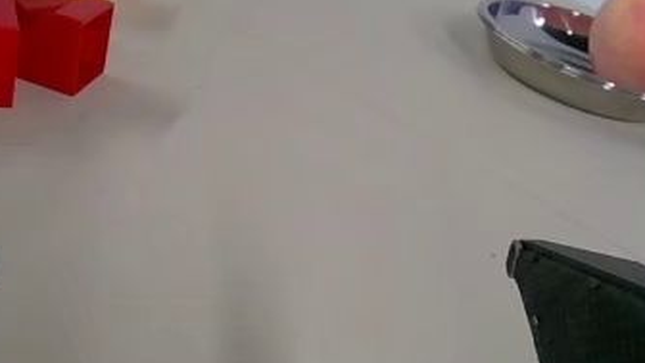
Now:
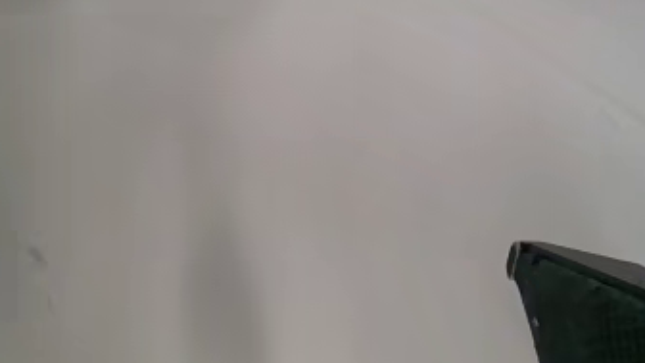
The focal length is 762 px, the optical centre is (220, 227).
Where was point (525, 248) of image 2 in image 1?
on the gripper
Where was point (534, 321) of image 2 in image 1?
on the gripper
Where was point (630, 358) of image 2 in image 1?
on the gripper
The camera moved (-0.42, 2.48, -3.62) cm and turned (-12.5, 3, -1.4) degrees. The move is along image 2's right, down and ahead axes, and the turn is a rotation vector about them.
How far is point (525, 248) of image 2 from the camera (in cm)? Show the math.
In image 1: it moves with the camera, so can't triangulate
Estimated depth ≈ 9.9 cm
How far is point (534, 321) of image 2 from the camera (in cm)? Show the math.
In image 1: it moves with the camera, so can't triangulate
Estimated depth ≈ 9.8 cm
